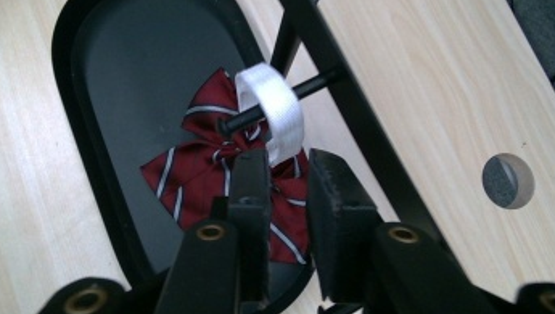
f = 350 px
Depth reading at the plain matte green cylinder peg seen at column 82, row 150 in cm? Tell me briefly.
This photo doesn't show any plain matte green cylinder peg.

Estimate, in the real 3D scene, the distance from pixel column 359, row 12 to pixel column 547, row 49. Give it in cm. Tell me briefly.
Going straight from pixel column 359, row 12 to pixel column 547, row 49 covers 118.4 cm.

